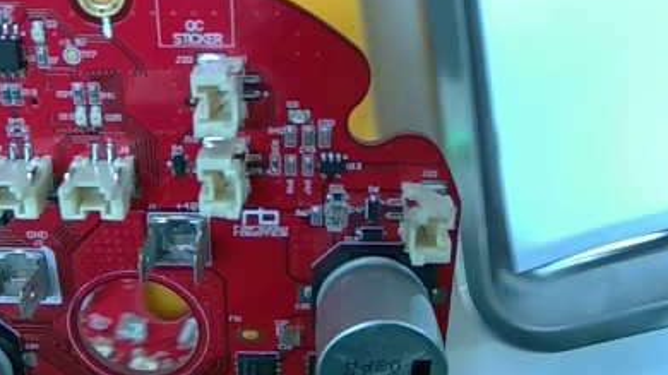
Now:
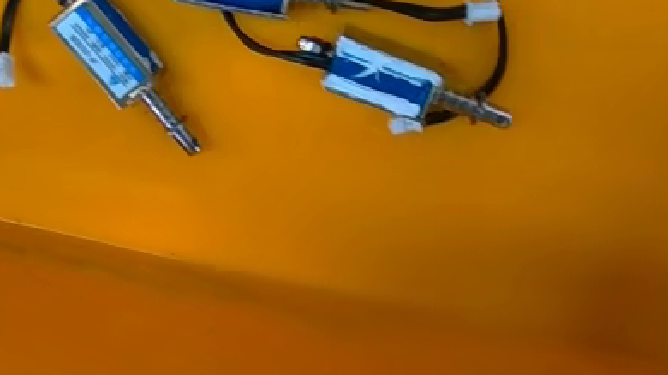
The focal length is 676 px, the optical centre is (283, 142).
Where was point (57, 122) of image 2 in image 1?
out of view
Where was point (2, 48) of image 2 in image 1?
out of view
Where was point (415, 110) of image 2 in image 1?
out of view
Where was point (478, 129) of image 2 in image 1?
out of view
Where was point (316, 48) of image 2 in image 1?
out of view
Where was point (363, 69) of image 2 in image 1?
out of view
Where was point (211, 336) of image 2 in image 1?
out of view
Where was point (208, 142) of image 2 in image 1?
out of view
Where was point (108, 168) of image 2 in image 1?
out of view
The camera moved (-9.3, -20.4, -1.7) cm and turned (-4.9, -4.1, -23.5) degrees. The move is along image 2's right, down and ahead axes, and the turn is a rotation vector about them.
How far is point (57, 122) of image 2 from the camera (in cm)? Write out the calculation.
Same point in image 1: out of view, so can't triangulate
Depth ≈ 20.2 cm
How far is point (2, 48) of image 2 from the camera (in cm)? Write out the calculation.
Same point in image 1: out of view, so can't triangulate
Depth ≈ 19.0 cm
